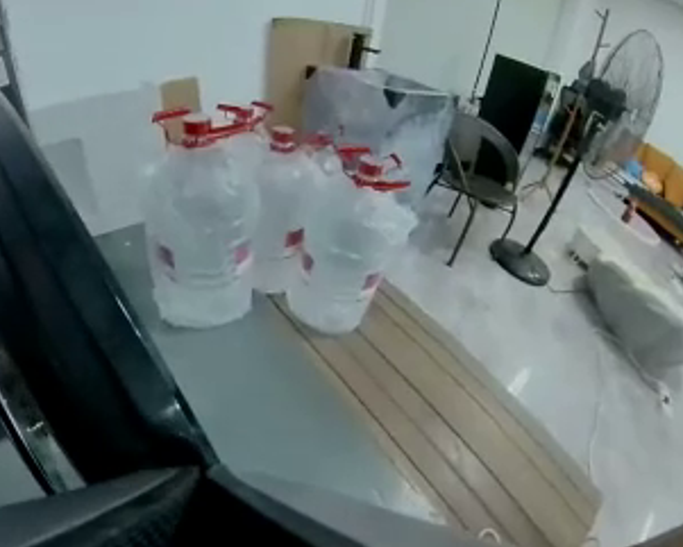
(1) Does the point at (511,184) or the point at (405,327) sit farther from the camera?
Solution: It's the point at (511,184).
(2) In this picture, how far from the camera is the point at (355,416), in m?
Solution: It's about 0.84 metres away.
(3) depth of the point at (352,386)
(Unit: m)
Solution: Roughly 0.99 metres.
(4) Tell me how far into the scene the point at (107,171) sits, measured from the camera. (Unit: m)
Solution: Looks like 1.10 metres.
